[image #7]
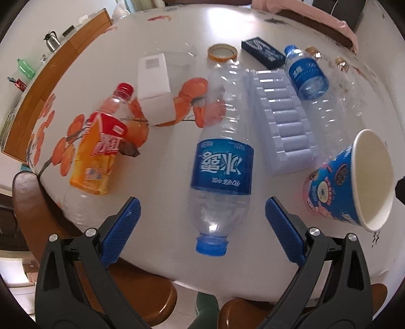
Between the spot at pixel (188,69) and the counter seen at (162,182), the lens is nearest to the counter seen at (162,182).
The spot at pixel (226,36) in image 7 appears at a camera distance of 28.2 cm.
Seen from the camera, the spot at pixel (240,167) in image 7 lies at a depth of 13.8 cm.
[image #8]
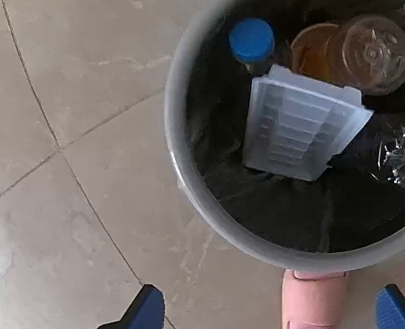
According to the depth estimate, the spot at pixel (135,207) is 46.2 cm from the camera.
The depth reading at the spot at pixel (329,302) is 41.1 cm.
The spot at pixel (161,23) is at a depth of 40.2 cm.
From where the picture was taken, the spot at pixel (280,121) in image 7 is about 19.0 cm away.
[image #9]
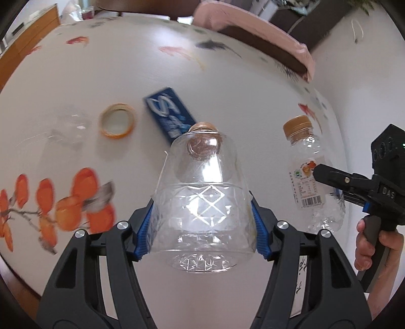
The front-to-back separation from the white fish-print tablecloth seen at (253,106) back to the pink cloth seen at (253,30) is 8.5 cm.
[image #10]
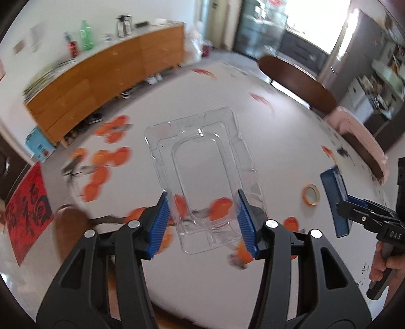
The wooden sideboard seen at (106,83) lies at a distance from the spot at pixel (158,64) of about 63.9 cm.
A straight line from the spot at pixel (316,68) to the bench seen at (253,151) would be 370.1 cm long.
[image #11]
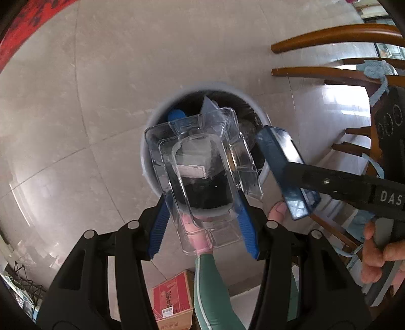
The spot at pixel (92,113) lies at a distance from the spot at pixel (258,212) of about 49.2 cm.
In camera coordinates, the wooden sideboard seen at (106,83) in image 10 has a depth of 109.4 cm.
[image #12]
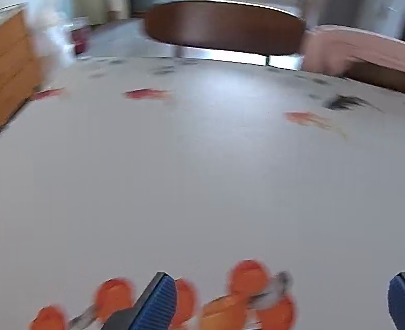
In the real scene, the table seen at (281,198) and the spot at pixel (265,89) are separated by 27.8 cm, point to point.
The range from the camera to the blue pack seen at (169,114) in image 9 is 22.2 cm.
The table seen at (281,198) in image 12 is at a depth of 43.5 cm.
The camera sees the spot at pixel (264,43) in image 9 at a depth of 41.7 cm.
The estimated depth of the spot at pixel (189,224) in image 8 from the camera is 46.0 cm.
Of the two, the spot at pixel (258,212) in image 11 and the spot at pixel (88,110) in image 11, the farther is the spot at pixel (88,110) in image 11.
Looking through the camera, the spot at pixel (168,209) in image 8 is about 45.7 cm away.
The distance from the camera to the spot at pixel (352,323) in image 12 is 30.0 cm.
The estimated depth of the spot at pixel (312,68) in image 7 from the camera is 16.9 cm.
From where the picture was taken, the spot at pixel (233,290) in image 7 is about 14.9 cm away.
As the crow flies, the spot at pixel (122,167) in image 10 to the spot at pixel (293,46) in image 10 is 393.0 cm.
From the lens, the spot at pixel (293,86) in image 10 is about 61.5 cm away.
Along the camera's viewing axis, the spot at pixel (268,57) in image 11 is 44.5 cm out.
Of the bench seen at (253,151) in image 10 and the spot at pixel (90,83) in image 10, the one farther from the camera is the spot at pixel (90,83) in image 10.
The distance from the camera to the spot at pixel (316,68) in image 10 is 235.9 cm.
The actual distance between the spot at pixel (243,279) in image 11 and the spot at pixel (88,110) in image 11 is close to 109.8 cm.
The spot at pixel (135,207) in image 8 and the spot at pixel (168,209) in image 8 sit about 5.0 cm from each other.
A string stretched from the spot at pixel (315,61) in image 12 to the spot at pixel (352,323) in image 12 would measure 61.5 cm.
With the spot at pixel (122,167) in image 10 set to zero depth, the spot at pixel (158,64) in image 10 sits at 112.2 cm.
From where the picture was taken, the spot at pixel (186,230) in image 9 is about 7.1 cm away.
